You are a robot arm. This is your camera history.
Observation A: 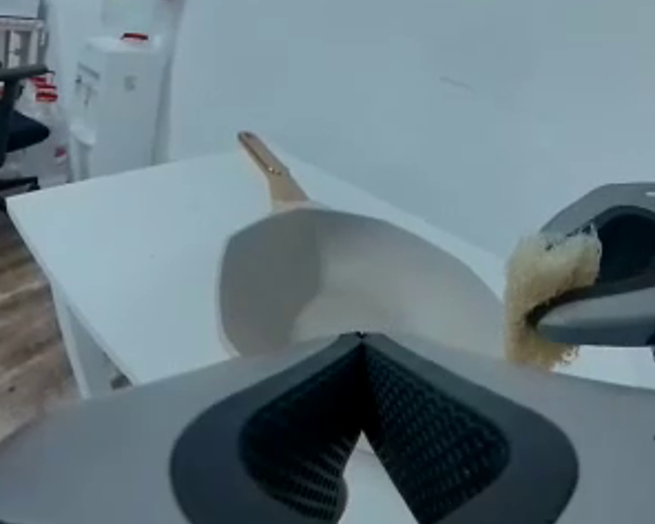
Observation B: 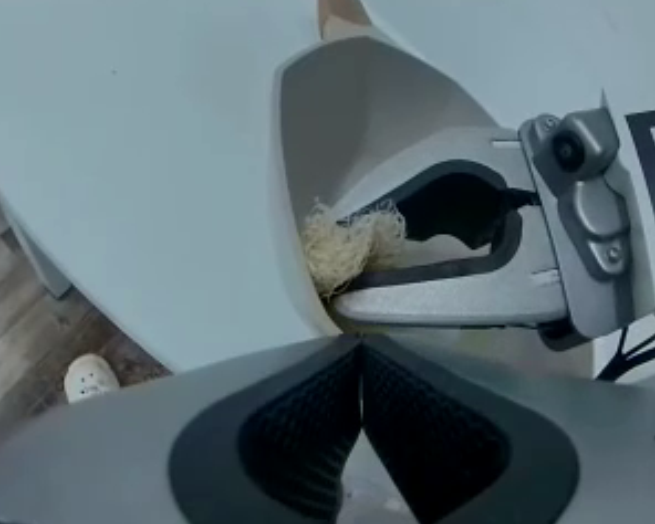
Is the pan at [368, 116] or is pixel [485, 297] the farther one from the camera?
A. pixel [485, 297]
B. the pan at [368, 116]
B
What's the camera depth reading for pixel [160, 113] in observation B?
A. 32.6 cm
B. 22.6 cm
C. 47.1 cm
B
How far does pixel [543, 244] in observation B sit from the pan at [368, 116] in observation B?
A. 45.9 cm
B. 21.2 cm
B
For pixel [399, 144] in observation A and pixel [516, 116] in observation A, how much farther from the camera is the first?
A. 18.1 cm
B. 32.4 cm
A
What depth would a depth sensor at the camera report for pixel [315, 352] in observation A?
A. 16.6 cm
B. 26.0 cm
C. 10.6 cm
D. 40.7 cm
C
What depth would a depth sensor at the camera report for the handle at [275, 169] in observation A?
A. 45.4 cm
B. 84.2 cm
A
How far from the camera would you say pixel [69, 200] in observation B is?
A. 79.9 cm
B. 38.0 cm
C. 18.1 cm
C
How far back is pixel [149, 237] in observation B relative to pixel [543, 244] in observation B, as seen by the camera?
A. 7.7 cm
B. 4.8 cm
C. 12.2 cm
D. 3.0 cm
A
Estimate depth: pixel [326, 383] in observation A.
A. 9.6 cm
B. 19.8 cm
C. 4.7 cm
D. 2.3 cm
A
